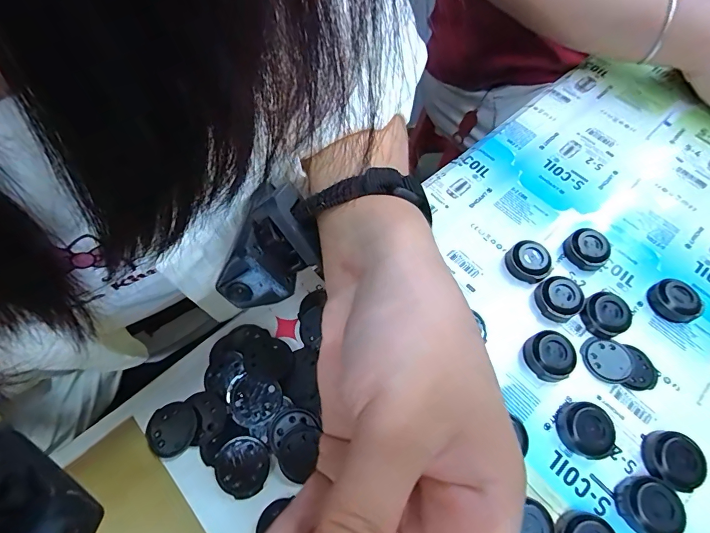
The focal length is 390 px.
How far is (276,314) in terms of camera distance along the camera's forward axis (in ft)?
0.878

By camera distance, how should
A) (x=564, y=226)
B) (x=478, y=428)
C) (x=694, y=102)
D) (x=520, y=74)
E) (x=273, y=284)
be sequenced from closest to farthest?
(x=478, y=428) → (x=273, y=284) → (x=564, y=226) → (x=694, y=102) → (x=520, y=74)

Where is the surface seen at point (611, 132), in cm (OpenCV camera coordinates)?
(23.7, -12.4, 36.2)

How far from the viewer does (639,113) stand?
374 mm

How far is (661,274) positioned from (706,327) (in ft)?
0.147

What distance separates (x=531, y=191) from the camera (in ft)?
1.063

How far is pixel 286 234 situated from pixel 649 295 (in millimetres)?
267

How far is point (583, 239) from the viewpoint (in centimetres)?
28.8

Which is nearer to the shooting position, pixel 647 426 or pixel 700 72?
pixel 647 426

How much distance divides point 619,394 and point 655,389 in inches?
1.00

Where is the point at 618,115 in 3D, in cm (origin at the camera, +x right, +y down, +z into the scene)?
(24.8, -14.2, 36.8)

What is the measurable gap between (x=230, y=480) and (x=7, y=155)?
18.5 centimetres

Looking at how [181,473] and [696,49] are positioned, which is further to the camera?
[696,49]

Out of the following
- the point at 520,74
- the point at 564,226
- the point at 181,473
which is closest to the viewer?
the point at 181,473

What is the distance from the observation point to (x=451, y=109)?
68.1 cm

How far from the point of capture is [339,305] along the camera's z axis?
0.135 metres

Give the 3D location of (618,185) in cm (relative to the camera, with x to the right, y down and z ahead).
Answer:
(22.3, -6.9, 33.2)

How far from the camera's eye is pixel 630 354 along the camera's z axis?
259mm

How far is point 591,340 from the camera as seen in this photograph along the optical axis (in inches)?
10.41

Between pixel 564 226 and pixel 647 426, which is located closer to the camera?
pixel 647 426

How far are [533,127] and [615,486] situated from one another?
0.291m

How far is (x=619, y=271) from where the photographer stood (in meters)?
0.295
